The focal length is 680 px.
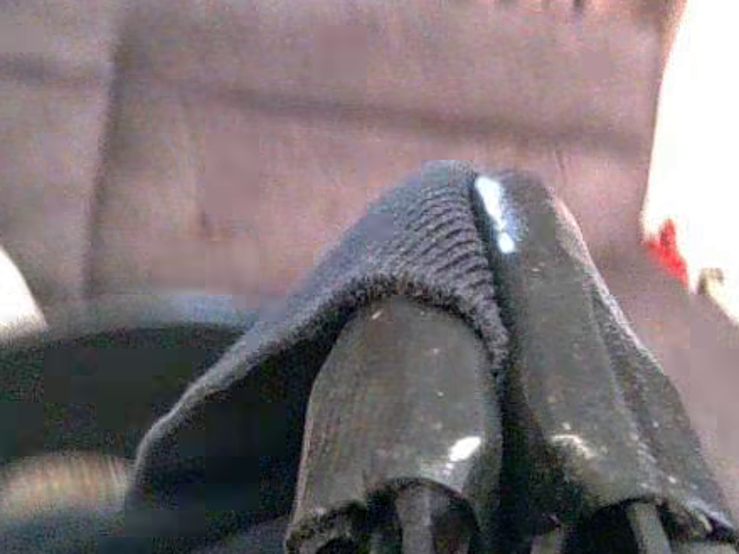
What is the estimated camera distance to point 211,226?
95.9 centimetres

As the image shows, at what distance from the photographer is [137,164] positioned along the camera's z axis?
0.955 meters

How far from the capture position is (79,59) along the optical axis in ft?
3.085

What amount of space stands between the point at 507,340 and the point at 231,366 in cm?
3.7

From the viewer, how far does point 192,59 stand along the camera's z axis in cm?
96.2

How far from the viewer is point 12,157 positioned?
3.009 feet

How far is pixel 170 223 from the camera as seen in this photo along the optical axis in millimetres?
953

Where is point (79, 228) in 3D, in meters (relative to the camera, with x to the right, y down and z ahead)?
(-0.403, -0.068, 0.950)

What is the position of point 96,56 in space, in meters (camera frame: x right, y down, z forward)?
(-0.382, -0.309, 0.948)

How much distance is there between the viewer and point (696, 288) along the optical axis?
3.327ft

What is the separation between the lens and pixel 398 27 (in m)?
1.001

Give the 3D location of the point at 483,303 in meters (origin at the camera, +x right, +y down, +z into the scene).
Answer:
(0.011, 0.003, 0.064)

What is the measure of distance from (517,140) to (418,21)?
0.236 meters

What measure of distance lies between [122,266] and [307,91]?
0.362 metres

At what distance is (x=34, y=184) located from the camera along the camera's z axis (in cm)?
92.4

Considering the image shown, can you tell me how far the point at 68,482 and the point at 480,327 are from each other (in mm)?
378

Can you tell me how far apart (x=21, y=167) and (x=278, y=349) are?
974mm

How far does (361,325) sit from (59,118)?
0.994 meters
